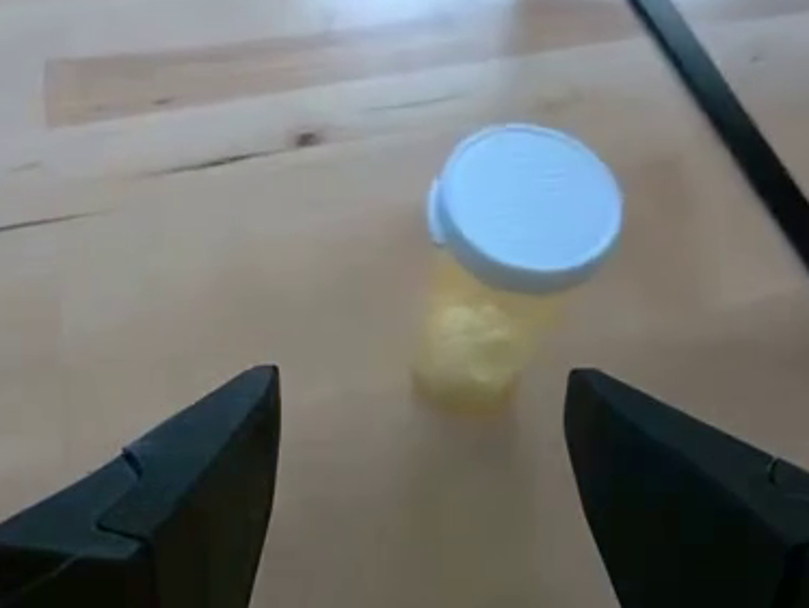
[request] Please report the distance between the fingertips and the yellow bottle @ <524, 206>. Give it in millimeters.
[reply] Approximately 33 mm.
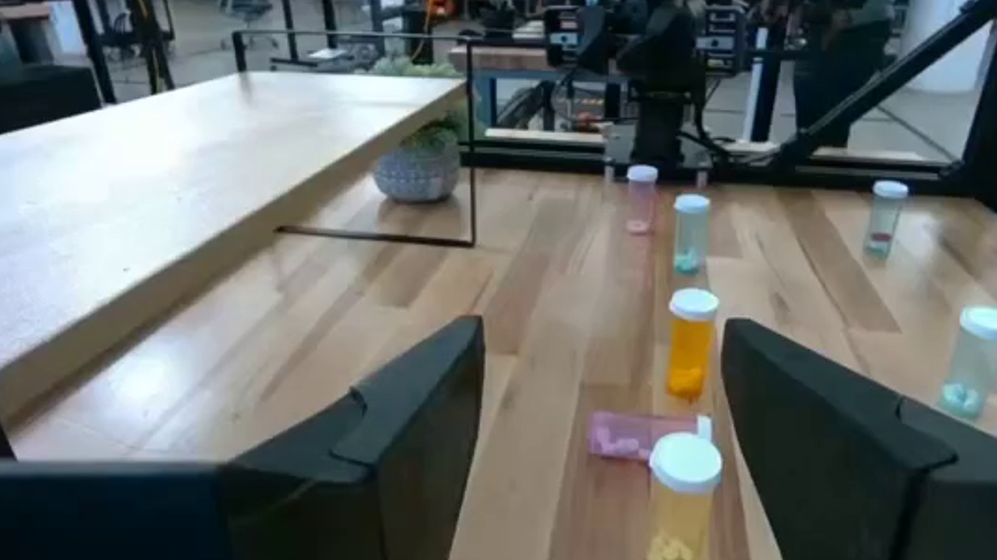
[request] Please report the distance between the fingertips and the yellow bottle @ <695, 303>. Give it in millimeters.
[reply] Approximately 243 mm.
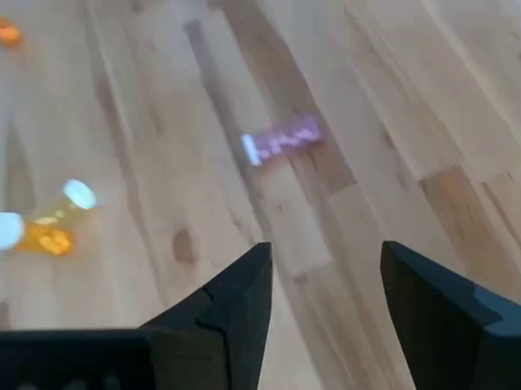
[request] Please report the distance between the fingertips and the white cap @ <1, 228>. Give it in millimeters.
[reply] Approximately 258 mm.
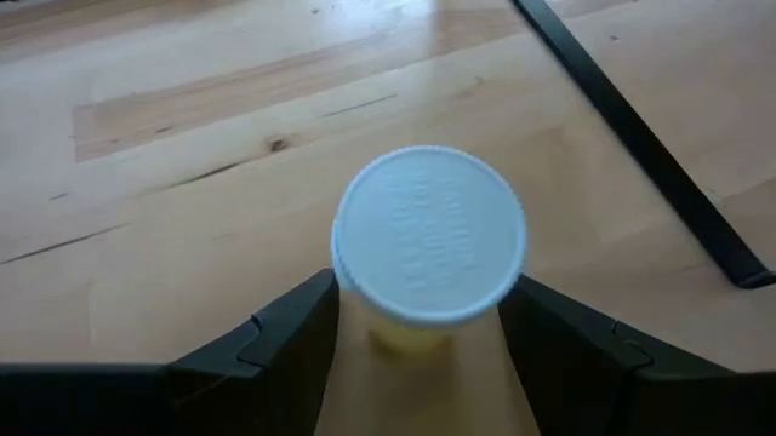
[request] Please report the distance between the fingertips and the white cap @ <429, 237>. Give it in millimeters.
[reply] Approximately 37 mm.
